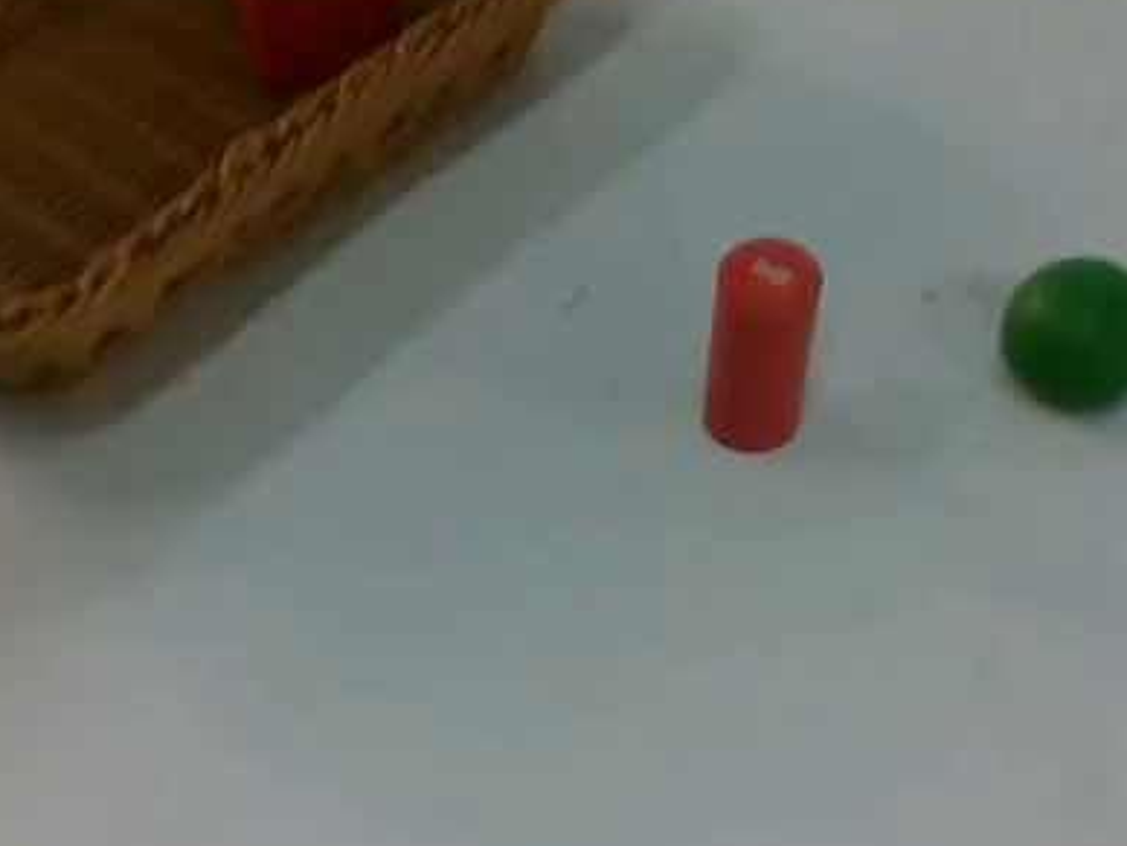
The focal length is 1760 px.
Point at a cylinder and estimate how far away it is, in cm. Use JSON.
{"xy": [768, 295], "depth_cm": 47.4}
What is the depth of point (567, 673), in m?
0.468
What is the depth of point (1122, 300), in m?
0.506
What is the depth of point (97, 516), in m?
0.504
